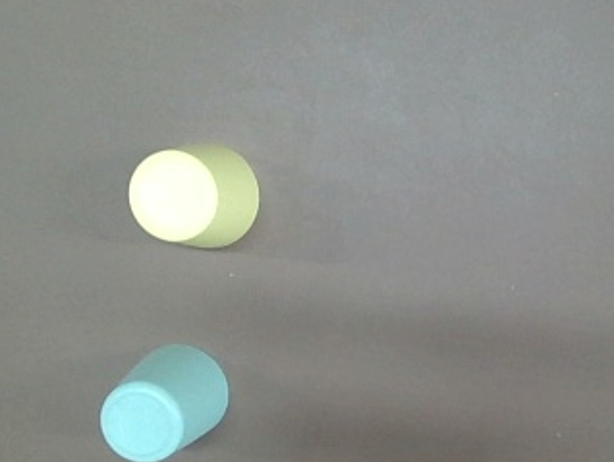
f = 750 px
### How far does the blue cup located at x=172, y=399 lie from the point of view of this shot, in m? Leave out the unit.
0.492

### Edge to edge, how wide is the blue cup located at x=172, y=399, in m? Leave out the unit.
0.063

